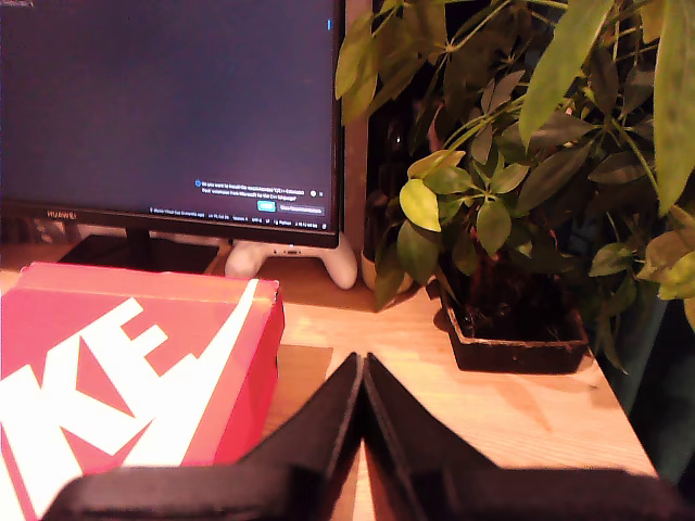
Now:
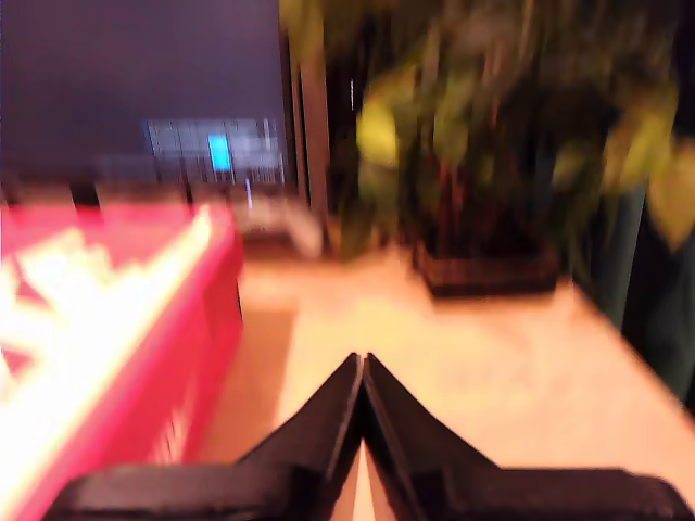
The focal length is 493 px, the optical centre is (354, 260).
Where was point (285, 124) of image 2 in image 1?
[330, 184]
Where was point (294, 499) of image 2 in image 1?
on the gripper
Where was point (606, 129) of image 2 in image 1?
[652, 228]
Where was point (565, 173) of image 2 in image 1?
[605, 261]
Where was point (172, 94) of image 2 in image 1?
[223, 148]
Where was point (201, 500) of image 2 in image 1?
on the gripper
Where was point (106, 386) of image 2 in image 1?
hidden
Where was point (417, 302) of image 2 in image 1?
[444, 356]
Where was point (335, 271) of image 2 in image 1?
[365, 310]
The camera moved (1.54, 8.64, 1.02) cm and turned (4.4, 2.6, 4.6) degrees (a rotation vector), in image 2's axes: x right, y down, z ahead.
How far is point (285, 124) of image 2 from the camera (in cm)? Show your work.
In image 1: (330, 184)
Lens distortion: small
With the camera's turn undone = (330, 184) rotated by (-4.4, -2.6, -4.6) degrees = (303, 225)
Shift in y = 225 − 124 = 101 px
Pixels from centre = 225 − 260 = -35 px
Depth = (focal length × move down − pixels from centre × move ahead) / shift = (493 × 8.64 − (-35) × 1.02) / 101 = (4259.52 − (-35.7)) / 101 = 4295.22 / 101 = 42.5 cm
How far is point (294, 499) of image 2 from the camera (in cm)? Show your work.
In image 1: it moves with the camera, so can't triangulate
Depth ≈ 5.6 cm
